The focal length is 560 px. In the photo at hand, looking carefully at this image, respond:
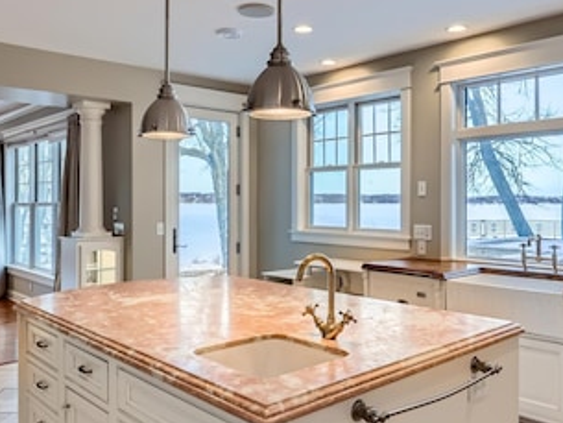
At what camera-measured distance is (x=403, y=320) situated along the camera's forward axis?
2048 millimetres

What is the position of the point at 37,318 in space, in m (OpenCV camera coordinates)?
(-1.02, 0.44, 2.34)

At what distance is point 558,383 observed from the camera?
3147 millimetres

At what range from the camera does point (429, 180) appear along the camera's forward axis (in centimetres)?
436

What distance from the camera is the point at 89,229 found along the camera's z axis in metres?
4.99

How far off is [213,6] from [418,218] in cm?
226

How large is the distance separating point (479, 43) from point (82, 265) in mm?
3726

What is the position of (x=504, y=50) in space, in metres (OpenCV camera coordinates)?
(1.55, -1.12, 3.84)

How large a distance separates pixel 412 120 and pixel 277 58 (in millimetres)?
2684

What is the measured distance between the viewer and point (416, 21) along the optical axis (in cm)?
374

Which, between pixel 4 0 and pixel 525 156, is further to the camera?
pixel 525 156

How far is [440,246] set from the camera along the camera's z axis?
428 cm

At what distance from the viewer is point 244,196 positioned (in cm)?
572

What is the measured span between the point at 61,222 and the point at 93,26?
2.80m

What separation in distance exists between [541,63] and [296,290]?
2.35 metres

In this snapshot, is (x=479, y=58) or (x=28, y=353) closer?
(x=28, y=353)

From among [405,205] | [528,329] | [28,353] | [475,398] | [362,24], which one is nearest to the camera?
[475,398]

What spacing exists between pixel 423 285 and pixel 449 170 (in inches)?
40.3

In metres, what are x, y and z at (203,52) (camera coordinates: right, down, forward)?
(-0.63, -1.30, 4.52)

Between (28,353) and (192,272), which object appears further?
(192,272)

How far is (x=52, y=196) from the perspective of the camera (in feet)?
22.4

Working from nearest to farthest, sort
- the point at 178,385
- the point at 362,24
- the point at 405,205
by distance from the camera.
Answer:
the point at 178,385 < the point at 362,24 < the point at 405,205

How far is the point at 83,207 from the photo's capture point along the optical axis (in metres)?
5.02
